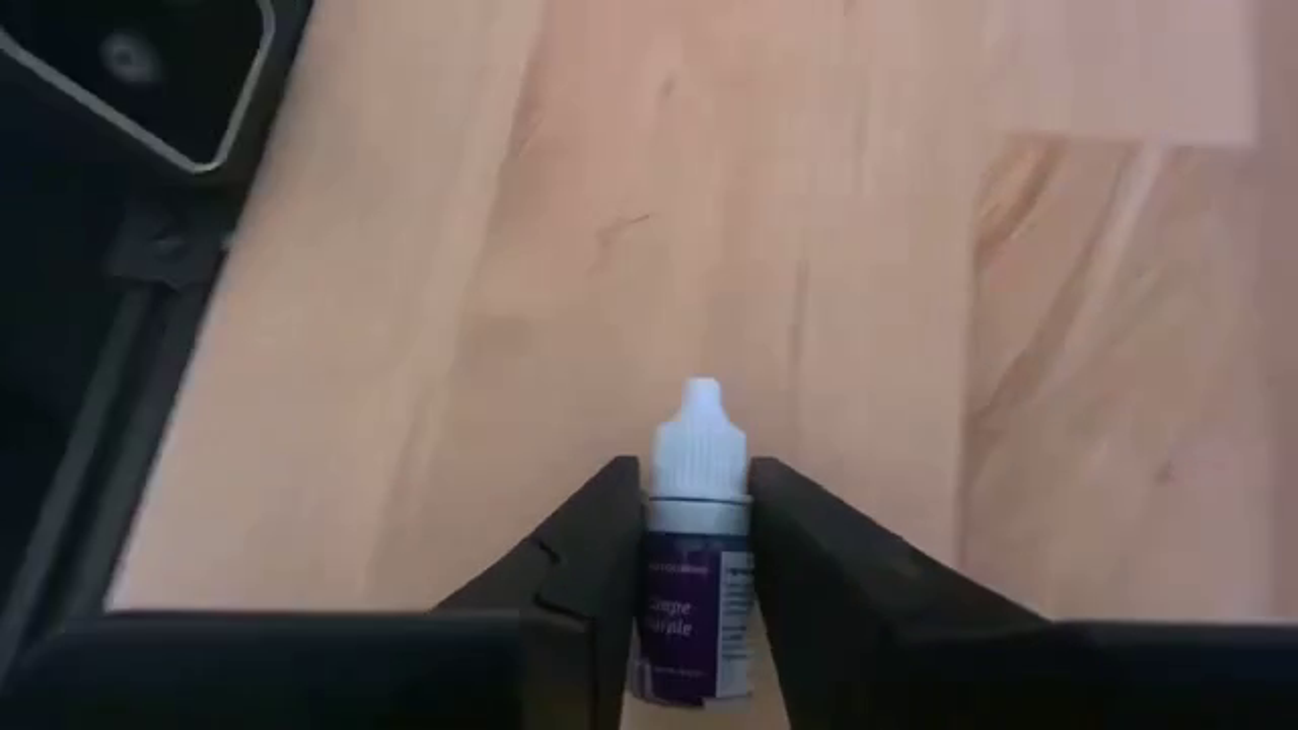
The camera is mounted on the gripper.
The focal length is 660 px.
- How wide does the hand have to open to take the white cap, in meters?
- 0.013 meters
- How far into the scene is the white cap, counting from the camera, in meters?
- 0.098 meters
